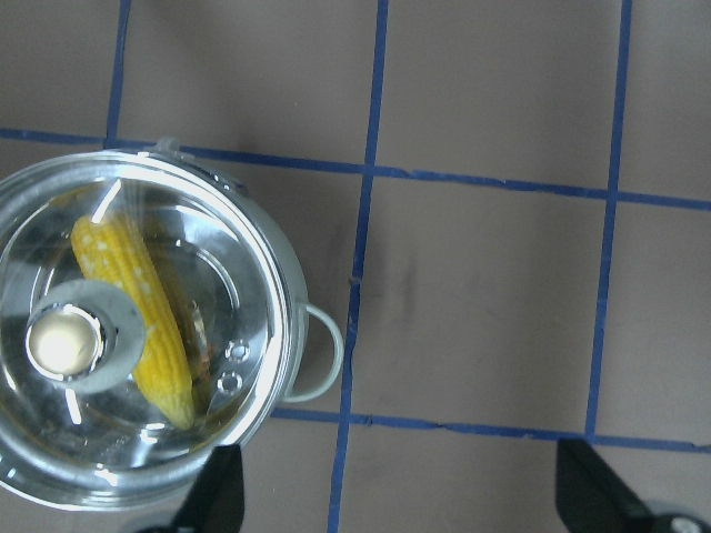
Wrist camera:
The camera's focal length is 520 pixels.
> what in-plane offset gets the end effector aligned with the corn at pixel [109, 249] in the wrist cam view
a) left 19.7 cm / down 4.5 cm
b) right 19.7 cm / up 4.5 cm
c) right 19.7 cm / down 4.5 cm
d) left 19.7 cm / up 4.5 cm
d) left 19.7 cm / up 4.5 cm
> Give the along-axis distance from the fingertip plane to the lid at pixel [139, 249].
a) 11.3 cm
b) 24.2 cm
b) 24.2 cm
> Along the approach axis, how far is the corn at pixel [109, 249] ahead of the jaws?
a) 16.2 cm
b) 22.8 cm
b) 22.8 cm
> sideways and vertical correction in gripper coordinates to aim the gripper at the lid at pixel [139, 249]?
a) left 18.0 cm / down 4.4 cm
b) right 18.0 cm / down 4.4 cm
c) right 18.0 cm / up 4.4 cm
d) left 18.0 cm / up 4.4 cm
d) left 18.0 cm / up 4.4 cm
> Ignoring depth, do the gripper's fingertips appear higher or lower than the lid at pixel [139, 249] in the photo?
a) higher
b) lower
b) lower
